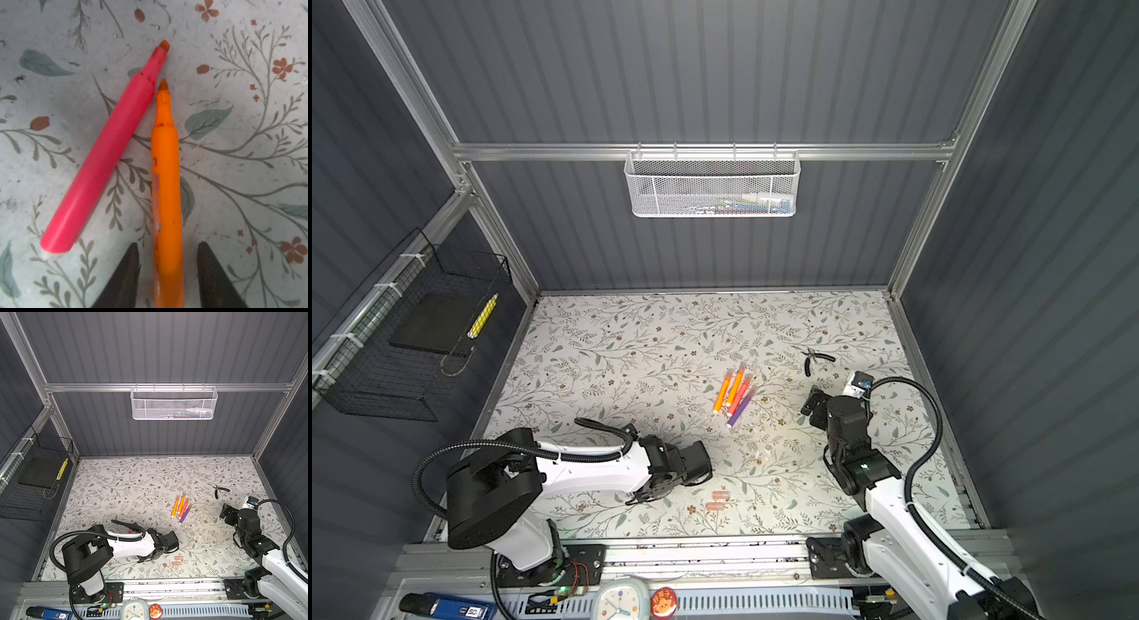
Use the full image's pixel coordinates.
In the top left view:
<question>In the wrist view, how should the gripper be shifted to sit in line with the sixth pen at column 105, row 160? Answer in a sentence.</question>
<answer>The move is 3cm to the left and 5cm up.</answer>
